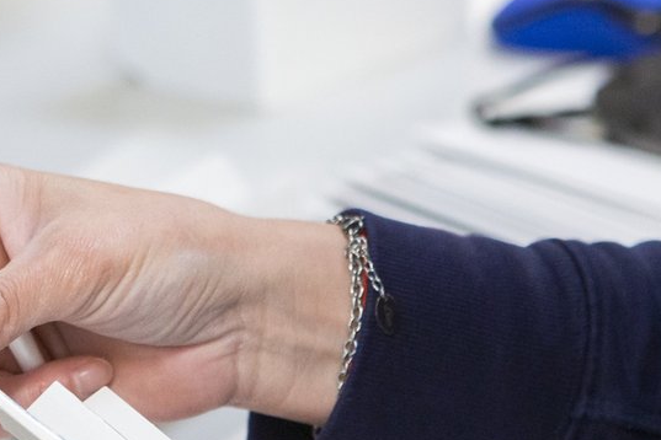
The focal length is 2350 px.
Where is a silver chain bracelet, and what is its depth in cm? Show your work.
Location: (357, 288)
Opposite edges: (344, 385), (357, 214)
Apparent size = √((357 − 344)² + (385 − 214)²) = 171 px
True size ≈ 5.5 cm
Depth = focal length × true size ÷ apparent size = 2350 × 5.5 ÷ 171 = 75.6 cm
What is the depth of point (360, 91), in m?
1.107
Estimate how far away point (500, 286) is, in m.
0.732
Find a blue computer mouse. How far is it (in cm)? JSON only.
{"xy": [601, 12], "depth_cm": 110.1}
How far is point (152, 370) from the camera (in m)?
0.773
